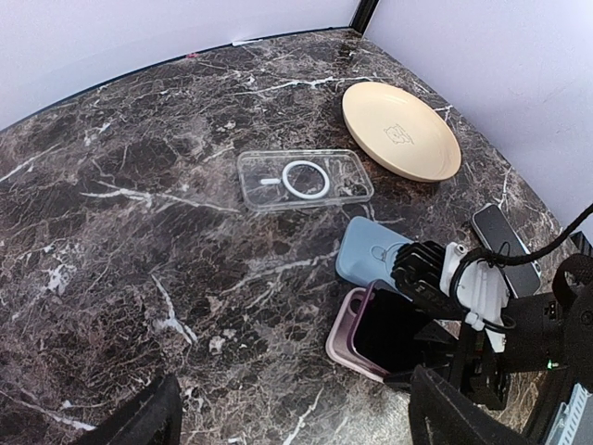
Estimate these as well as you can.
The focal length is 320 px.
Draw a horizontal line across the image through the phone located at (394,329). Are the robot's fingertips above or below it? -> below
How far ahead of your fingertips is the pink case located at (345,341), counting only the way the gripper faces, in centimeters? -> 14 cm
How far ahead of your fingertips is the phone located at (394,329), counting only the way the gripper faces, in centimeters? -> 13 cm
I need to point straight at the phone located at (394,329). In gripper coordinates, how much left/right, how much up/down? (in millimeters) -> right 88 mm / down 100 mm
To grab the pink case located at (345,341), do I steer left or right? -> right
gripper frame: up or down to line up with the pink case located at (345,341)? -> down
